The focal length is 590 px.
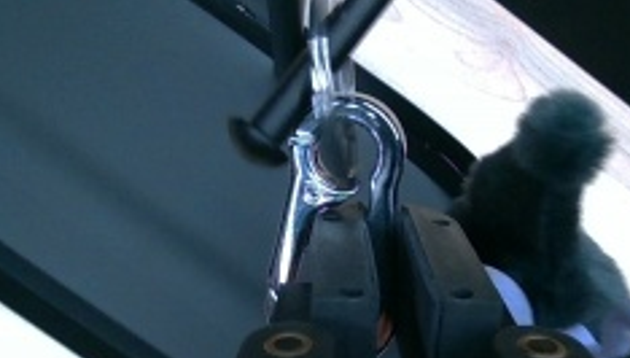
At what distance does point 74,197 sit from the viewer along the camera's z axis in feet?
0.830

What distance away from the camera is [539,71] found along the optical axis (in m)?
0.272

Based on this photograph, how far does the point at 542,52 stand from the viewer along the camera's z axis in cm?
27.3

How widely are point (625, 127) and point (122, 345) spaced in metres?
0.249

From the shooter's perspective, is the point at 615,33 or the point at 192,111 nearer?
the point at 615,33

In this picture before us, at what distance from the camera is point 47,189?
25.3 cm

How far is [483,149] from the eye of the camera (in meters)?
0.267

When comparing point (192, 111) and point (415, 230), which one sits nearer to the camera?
point (415, 230)

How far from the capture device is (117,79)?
0.850 feet

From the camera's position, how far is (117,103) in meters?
0.258

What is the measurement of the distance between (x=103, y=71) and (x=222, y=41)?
52 mm

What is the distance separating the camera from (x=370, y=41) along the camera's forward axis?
270mm

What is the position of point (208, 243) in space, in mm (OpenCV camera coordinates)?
(-46, 28, 254)

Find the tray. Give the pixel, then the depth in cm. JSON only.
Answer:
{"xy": [57, 165], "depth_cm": 25.4}

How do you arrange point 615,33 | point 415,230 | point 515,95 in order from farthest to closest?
point 515,95 → point 415,230 → point 615,33

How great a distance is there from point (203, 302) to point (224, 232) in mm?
32

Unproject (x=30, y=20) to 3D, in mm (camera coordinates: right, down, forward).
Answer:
(-121, -67, 259)

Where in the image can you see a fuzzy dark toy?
[537,216]

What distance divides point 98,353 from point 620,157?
0.252 metres
